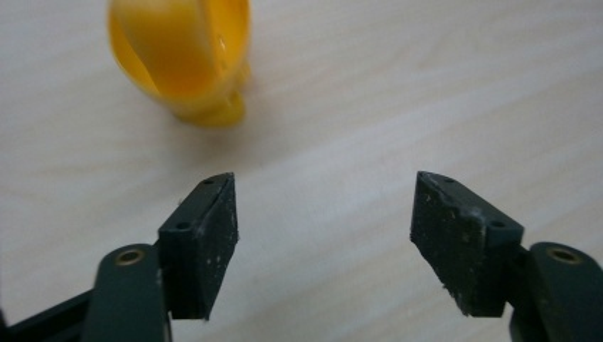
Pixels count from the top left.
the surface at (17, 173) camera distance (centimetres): 18.0
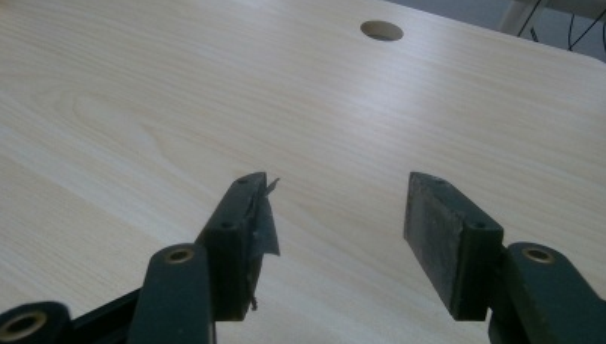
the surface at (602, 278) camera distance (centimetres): 19.4
